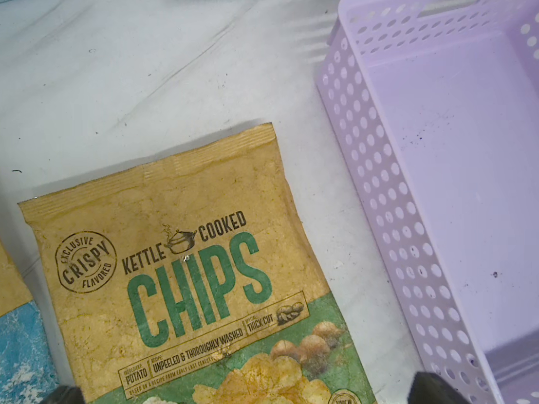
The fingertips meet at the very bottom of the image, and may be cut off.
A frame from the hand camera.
(1) Is the flat tan chips bag seen at (201, 270) located on the left relative to the gripper in this image?
(A) Yes
(B) No
Solution: A
(2) Is the flat tan chips bag seen at (201, 270) beyond where the jaws end up after a 21cm advance along their pointing direction?
(A) Yes
(B) No
Solution: B
